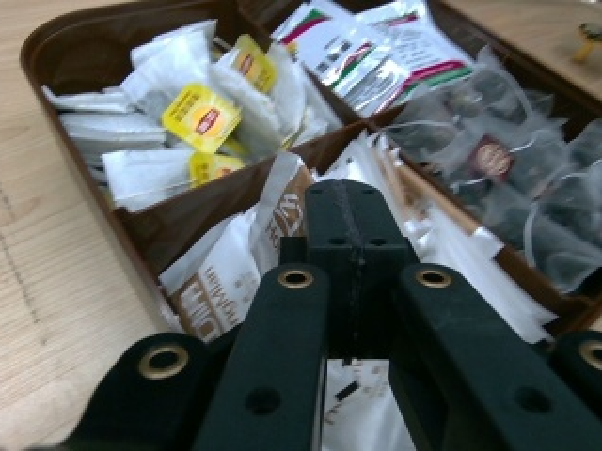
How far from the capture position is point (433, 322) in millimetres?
66

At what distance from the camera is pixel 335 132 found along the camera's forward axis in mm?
190

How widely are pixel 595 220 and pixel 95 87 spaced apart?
255 mm

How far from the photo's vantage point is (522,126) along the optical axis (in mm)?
209

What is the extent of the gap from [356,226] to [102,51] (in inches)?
7.59

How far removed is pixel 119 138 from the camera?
0.580 ft

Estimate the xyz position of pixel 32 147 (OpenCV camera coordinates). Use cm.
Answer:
(-15.1, -4.4, 23.0)

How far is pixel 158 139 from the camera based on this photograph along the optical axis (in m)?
0.187

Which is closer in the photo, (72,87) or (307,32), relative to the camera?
(72,87)

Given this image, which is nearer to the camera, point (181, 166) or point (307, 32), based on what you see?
point (181, 166)

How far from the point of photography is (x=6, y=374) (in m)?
0.160

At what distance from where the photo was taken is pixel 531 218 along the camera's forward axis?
169 millimetres

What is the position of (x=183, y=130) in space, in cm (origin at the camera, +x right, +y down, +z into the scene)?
(-5.5, -4.5, 19.3)

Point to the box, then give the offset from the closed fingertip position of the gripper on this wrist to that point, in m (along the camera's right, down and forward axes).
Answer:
[81,47], offset (-0.125, -0.098, 0.097)

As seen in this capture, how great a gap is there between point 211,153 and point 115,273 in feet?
0.237

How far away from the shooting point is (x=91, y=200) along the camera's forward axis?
151 millimetres

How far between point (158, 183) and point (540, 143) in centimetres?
18.3
